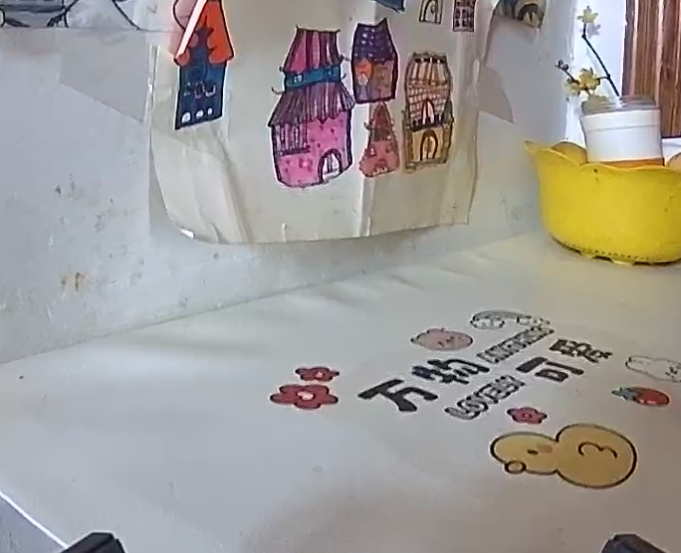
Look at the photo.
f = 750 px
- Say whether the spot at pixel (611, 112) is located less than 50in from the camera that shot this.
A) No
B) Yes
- B)
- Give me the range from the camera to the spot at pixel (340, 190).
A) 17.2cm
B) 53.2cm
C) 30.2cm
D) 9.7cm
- B)
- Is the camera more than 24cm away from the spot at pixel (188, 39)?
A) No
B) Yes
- B)
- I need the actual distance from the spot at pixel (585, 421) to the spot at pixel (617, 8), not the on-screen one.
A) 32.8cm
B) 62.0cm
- B)
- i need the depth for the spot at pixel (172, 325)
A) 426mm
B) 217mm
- A)
